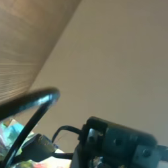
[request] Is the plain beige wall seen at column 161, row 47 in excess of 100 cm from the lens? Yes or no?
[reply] No.
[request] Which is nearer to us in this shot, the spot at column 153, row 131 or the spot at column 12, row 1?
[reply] The spot at column 12, row 1, it seems.
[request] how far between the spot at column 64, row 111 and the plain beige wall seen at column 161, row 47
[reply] Approximately 43.1 cm.
